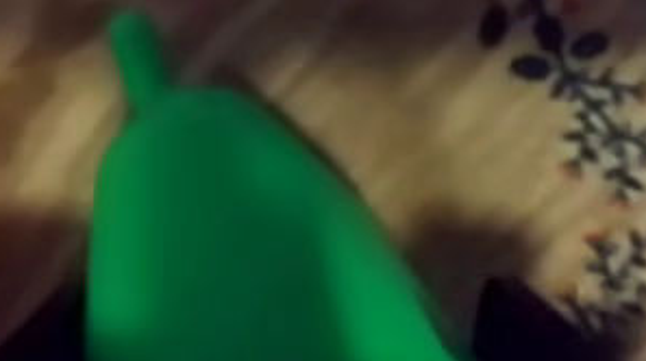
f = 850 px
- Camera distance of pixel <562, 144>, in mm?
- 163 millimetres
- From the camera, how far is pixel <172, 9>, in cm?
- 16 centimetres
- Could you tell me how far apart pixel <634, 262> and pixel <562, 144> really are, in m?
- 0.03 metres
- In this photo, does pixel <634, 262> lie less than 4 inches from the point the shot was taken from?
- nope
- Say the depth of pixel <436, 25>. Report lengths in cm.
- 16 centimetres
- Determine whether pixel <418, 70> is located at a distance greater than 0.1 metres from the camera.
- yep
